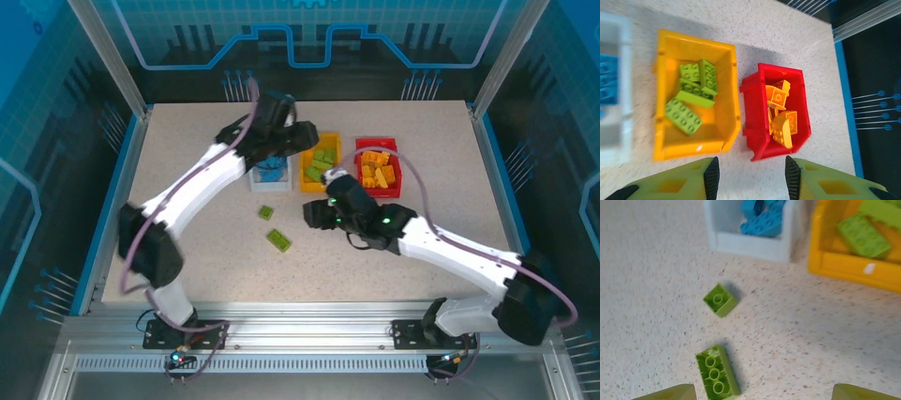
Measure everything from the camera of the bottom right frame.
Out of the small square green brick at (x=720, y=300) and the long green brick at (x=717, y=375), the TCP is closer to the long green brick.
